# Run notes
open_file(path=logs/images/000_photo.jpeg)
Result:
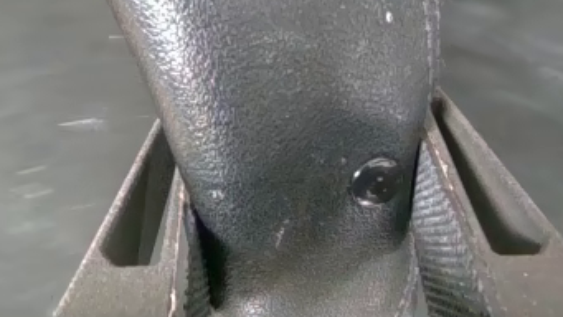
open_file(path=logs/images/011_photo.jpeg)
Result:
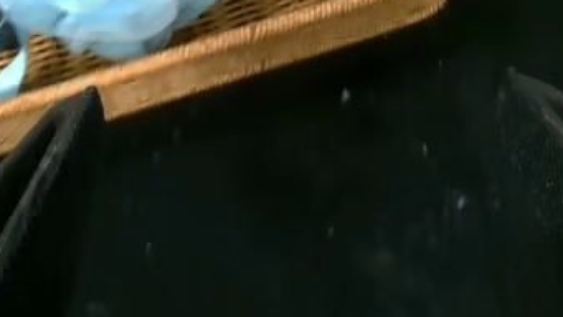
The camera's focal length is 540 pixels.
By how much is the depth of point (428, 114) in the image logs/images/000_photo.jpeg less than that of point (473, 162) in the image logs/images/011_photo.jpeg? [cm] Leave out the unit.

18.5

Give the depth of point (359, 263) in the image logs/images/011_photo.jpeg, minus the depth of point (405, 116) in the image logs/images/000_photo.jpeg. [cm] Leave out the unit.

18.3

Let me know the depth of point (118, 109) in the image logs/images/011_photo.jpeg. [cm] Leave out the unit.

30.0

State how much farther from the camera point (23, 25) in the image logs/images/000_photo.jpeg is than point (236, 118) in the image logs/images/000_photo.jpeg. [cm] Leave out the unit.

9.5

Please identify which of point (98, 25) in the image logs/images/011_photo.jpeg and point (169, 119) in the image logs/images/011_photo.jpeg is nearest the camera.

point (98, 25) in the image logs/images/011_photo.jpeg

